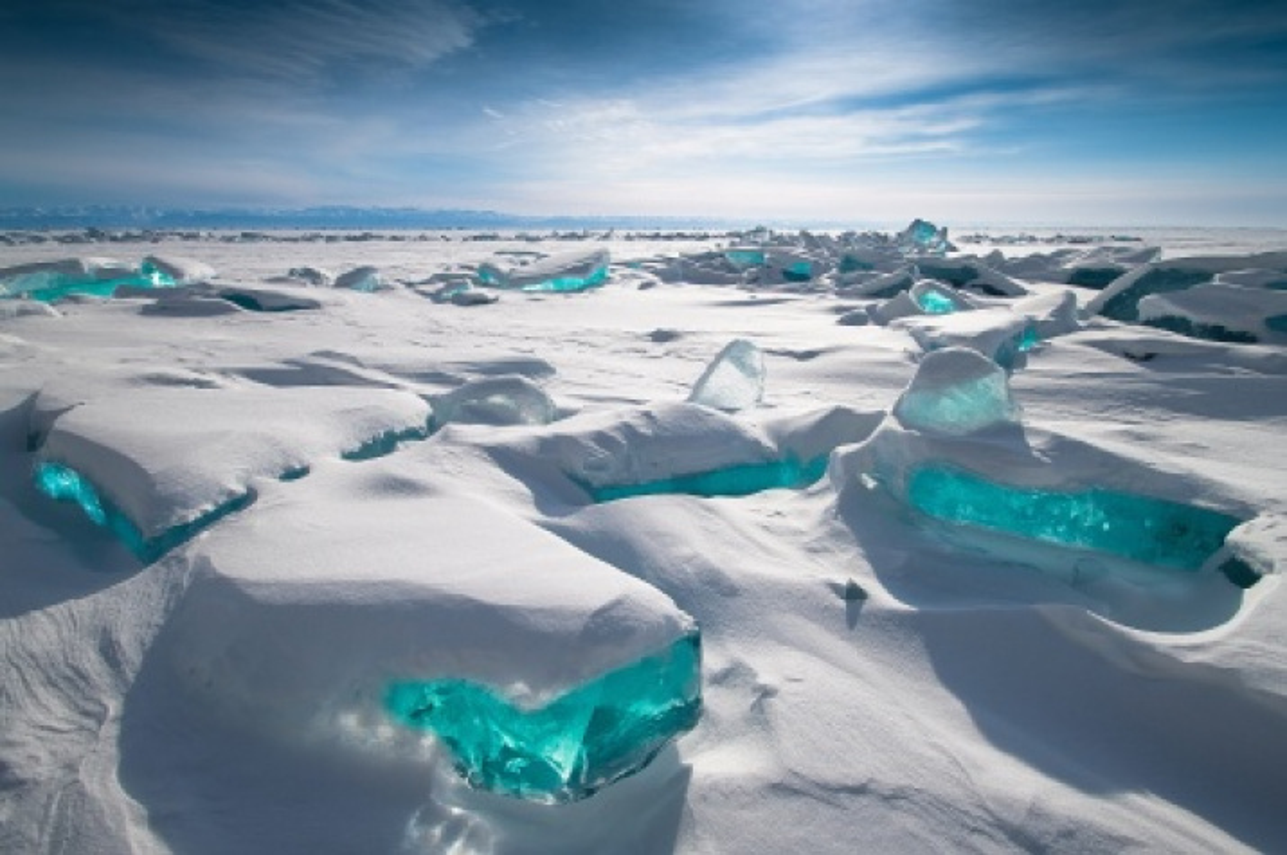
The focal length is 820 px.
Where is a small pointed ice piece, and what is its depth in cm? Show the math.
Position in the image: (495, 404)
Endpoints: (432, 405), (553, 402)
Apparent size = sqrt((553 - 432)**2 + (405 - 402)**2) = 121 px
True size ~ 43.4 cm
Distance from the camera = focal length * true size / apparent size = 820 * 43.4 / 121 = 294.1 cm
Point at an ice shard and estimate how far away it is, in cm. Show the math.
Position in the image: (1073, 515)
Endpoints: (908, 490), (1221, 540)
Apparent size = sqrt((1221 - 908)**2 + (540 - 490)**2) = 317 px
True size ~ 86.4 cm
Distance from the camera = focal length * true size / apparent size = 820 * 86.4 / 317 = 223.5 cm
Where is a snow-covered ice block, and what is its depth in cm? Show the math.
Position in the image: (434, 634)
Endpoints: (175, 558), (697, 695)
Apparent size = sqrt((697 - 175)**2 + (695 - 558)**2) = 540 px
True size ~ 97.2 cm
Distance from the camera = focal length * true size / apparent size = 820 * 97.2 / 540 = 147.6 cm
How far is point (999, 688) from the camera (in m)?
1.698
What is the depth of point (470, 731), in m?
1.447
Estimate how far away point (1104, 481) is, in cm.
224.4
